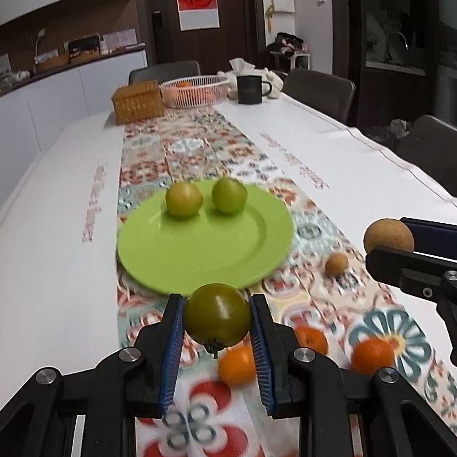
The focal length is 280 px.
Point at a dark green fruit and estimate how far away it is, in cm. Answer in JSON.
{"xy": [217, 316], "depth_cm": 10.6}
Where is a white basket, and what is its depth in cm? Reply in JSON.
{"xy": [194, 92], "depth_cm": 85.1}
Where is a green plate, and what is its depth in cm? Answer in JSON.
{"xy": [206, 249], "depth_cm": 34.2}
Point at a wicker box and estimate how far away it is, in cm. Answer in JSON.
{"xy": [137, 102], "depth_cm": 80.4}
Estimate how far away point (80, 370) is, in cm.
22.7
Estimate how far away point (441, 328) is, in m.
0.216
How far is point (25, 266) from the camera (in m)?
0.349
